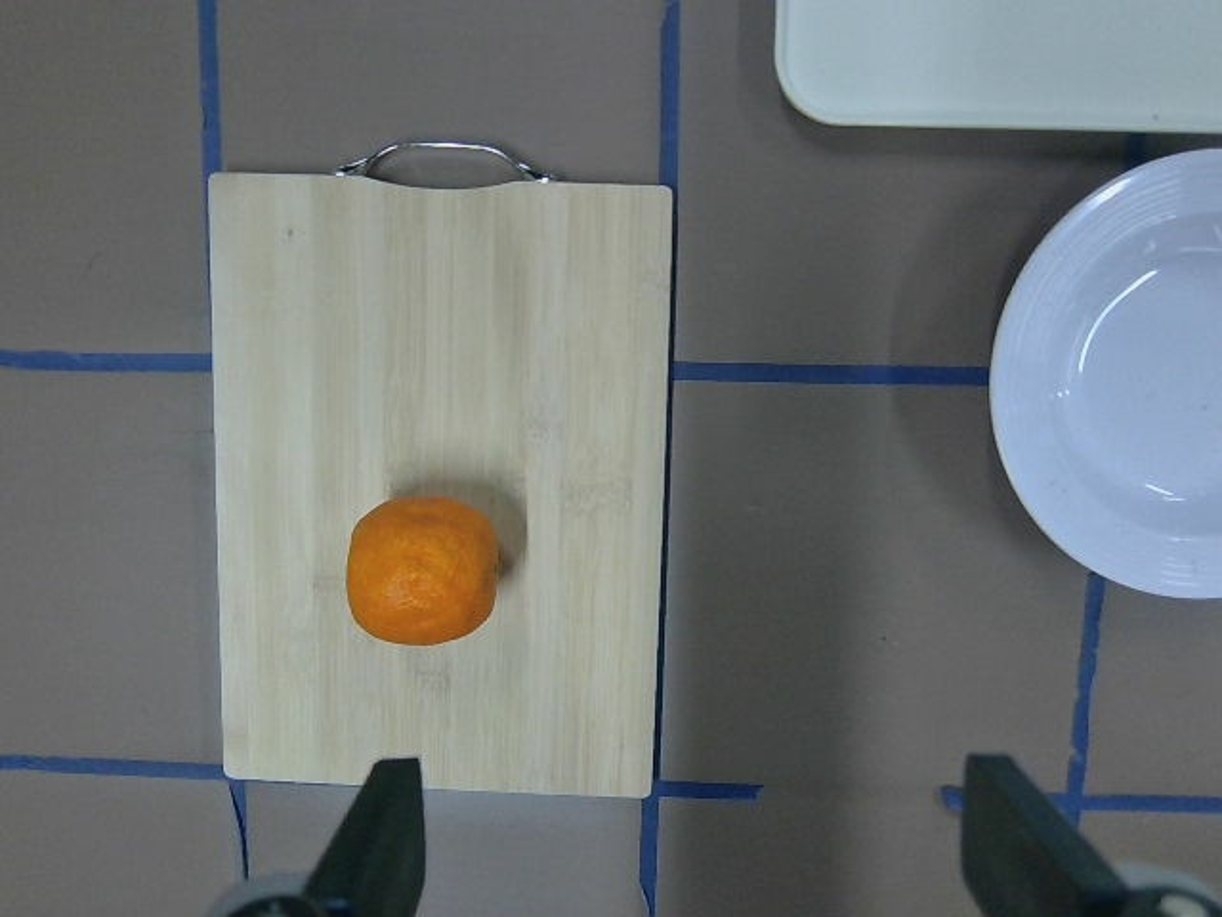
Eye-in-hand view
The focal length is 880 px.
The true width of the orange at (422, 553) is 7.1 centimeters.
The segment joining the white round plate at (1104, 377) and the orange at (422, 553) has a length of 36.2 centimeters.
